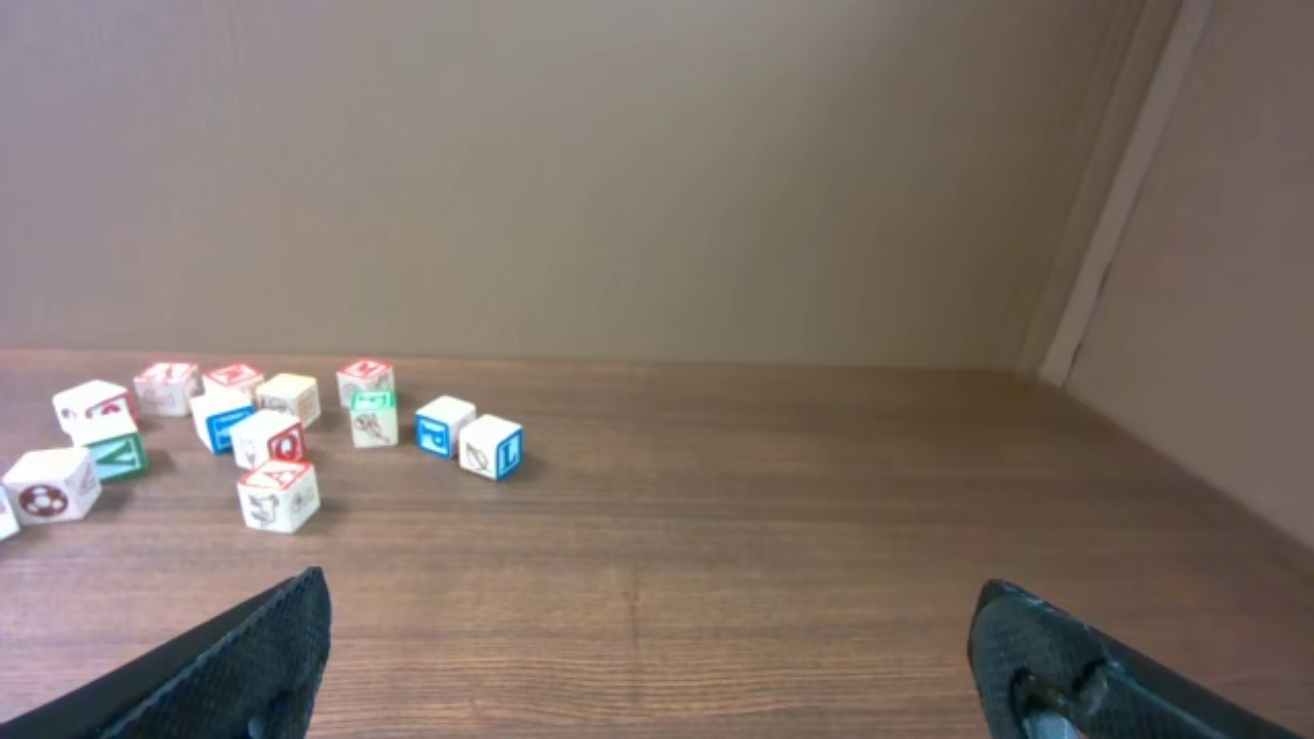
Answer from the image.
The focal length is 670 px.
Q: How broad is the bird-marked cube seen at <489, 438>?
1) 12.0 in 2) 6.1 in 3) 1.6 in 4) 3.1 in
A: 3
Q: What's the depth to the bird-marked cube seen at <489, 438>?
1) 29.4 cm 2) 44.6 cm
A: 2
